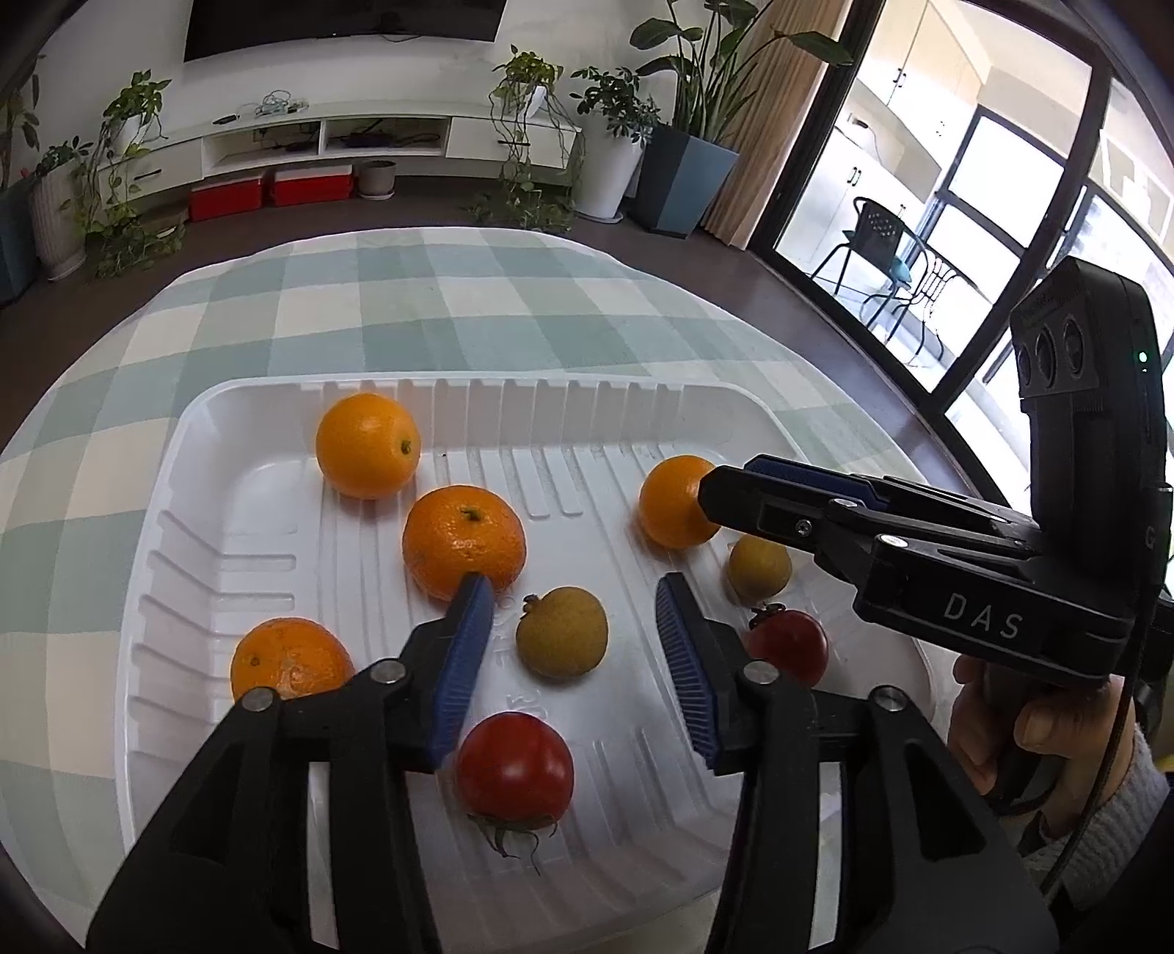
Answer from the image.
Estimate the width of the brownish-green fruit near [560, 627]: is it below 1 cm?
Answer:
No
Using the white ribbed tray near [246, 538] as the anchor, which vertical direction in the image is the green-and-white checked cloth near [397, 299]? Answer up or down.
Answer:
Up
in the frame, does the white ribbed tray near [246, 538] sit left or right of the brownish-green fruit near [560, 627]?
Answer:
Left
